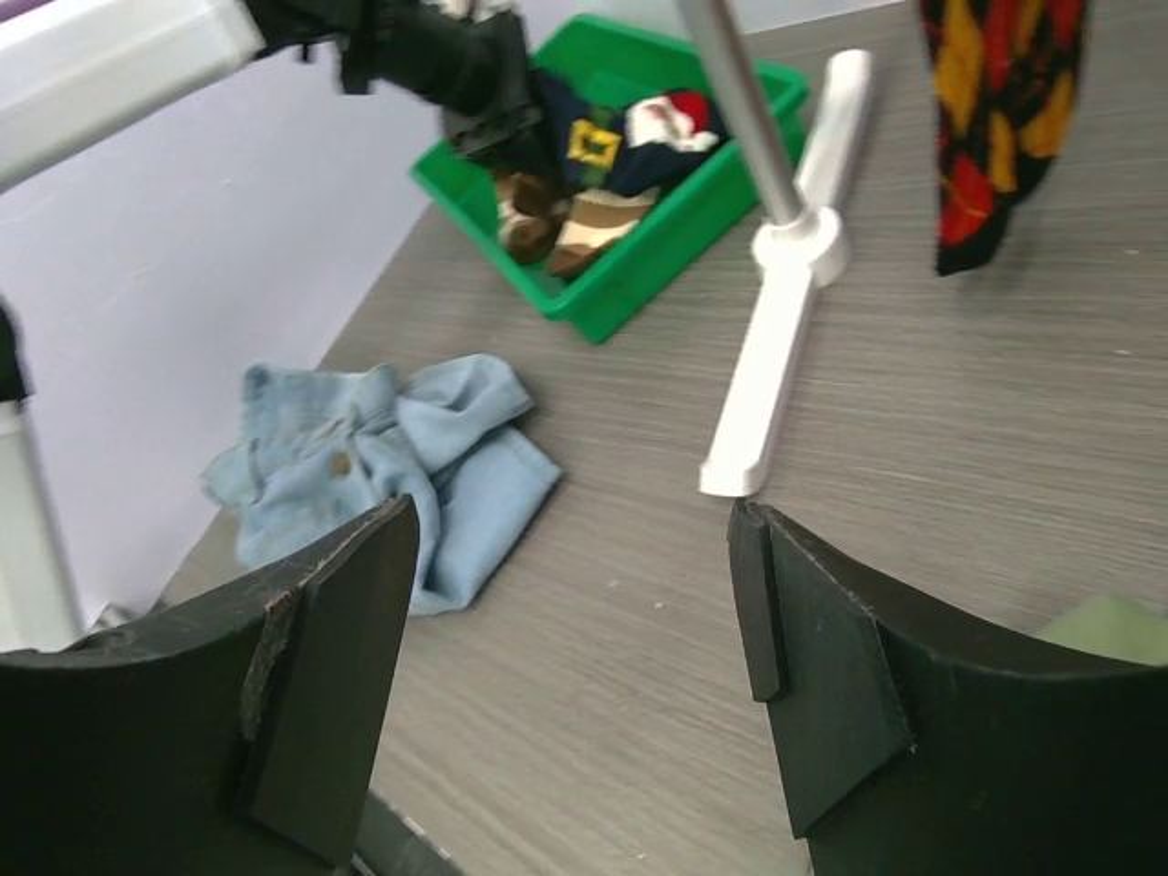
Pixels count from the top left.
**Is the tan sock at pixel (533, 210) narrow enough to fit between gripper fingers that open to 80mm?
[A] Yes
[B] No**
[A]

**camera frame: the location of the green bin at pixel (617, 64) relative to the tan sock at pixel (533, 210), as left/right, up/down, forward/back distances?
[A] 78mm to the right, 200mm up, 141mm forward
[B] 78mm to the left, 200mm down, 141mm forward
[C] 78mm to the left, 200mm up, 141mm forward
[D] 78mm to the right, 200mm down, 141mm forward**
[A]

